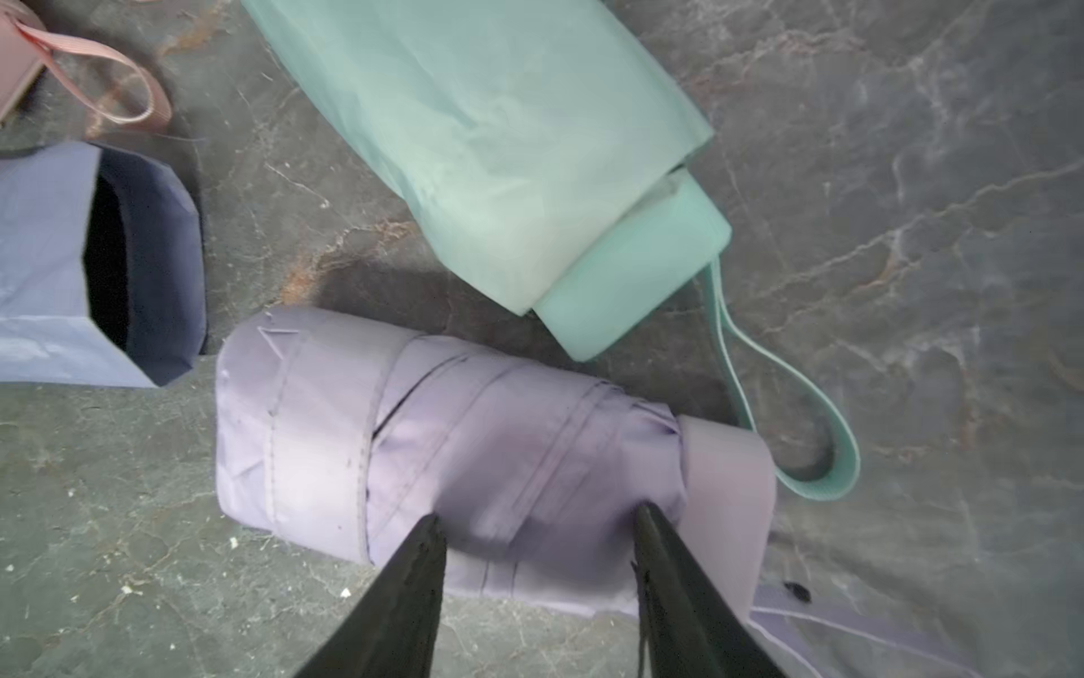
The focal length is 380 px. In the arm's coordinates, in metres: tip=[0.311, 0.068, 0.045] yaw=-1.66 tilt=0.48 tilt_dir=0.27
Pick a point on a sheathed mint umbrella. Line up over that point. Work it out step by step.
Sheathed mint umbrella: pixel (510, 109)
Spot straight below the gripper: (536, 546)
Offset right in the picture ≈ -0.007 m
Offset up in the picture ≈ 0.100 m
Picture right, in the arm's axes = (cos(yaw), sin(yaw)) = (cos(-1.66), sin(-1.66)) = (-0.089, -0.996)
Picture up, in the arm's axes = (-sin(yaw), cos(yaw)) = (0.996, -0.089)
Move = offset right × picture right + offset up × picture up = -0.007 × (-0.089, -0.996) + 0.100 × (0.996, -0.089) = (0.100, -0.002) m
Goal = tip + move = (0.311, 0.068) + (0.100, -0.002) = (0.411, 0.066) m
Length of the move = √(0.100² + (-0.002)²) = 0.100 m
Lined up to begin with (within 0.02 m)? 0.100 ≥ 0.02, so no
